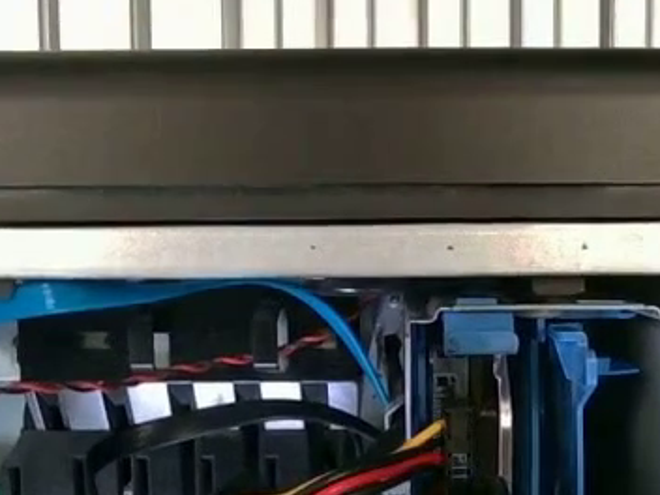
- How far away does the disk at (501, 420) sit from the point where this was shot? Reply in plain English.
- Its depth is about 0.169 meters.
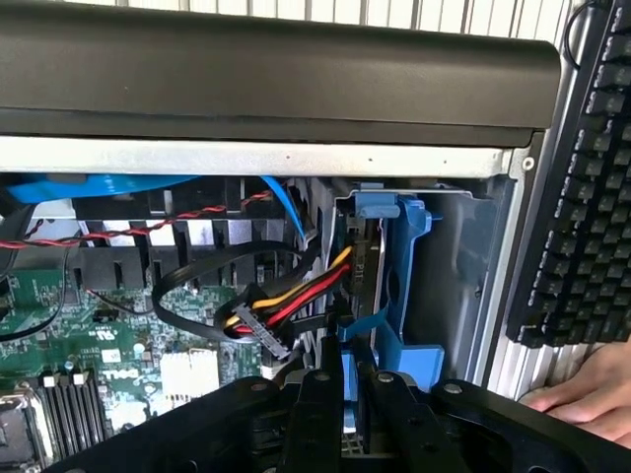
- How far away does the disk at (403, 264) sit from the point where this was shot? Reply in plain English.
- Its depth is about 0.197 meters.
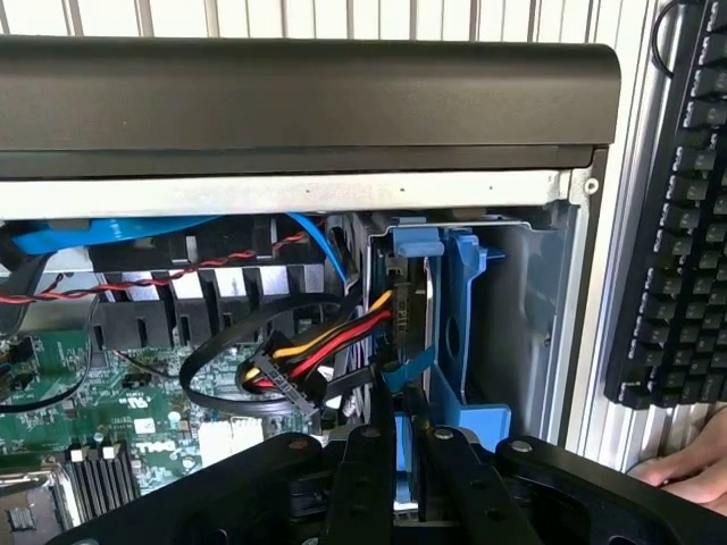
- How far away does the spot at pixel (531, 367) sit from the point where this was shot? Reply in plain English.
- Its depth is about 0.188 meters.
